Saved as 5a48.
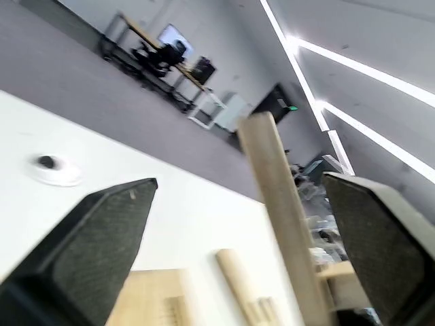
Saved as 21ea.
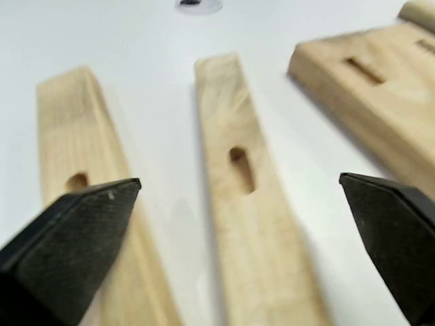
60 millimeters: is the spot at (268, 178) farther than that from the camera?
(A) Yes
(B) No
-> A
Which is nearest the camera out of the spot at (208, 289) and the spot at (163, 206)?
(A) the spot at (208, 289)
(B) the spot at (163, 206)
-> A
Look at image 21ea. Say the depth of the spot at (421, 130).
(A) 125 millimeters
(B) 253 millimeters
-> A
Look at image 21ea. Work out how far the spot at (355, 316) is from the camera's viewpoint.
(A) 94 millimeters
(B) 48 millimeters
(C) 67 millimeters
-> A
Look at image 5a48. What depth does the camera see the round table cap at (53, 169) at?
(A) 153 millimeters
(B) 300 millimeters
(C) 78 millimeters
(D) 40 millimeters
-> B
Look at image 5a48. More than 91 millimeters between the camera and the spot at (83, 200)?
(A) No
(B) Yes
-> A
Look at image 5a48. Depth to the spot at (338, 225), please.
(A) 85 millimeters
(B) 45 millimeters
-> A
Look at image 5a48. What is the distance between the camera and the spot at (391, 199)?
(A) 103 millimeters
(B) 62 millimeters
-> B
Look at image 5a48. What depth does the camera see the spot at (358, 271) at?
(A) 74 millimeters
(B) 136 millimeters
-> A
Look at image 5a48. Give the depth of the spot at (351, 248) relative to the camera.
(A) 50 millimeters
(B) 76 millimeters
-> B
